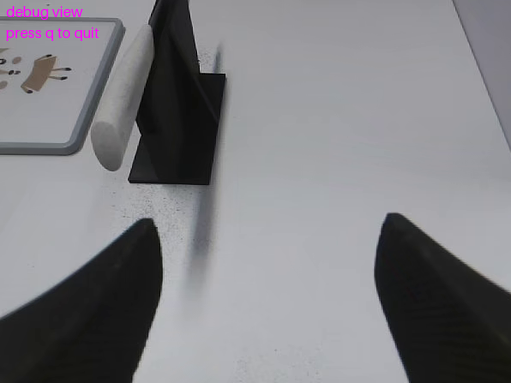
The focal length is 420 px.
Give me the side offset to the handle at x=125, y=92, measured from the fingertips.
left: 90 mm
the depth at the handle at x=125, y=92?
270 mm
